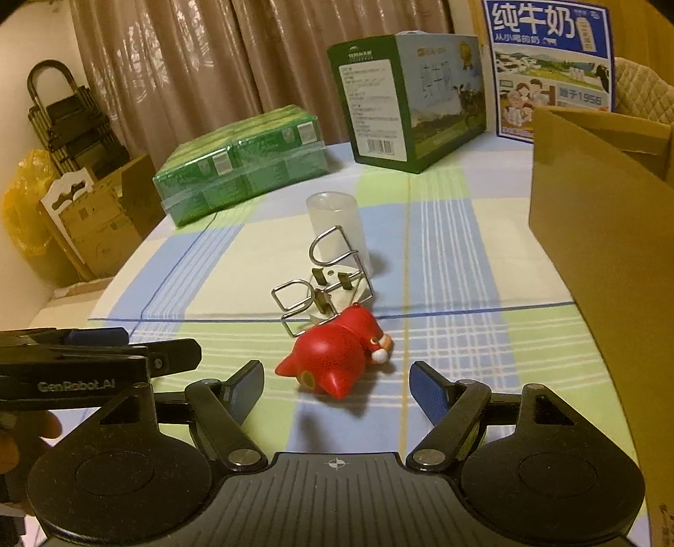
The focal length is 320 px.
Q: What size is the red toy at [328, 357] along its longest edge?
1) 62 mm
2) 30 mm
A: 1)
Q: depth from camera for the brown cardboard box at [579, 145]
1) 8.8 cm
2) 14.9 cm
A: 2)
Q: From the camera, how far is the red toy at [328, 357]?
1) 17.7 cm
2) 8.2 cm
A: 1)
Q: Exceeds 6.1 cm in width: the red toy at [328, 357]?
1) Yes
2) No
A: 2)
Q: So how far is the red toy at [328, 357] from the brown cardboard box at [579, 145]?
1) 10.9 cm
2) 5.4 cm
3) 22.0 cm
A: 3)
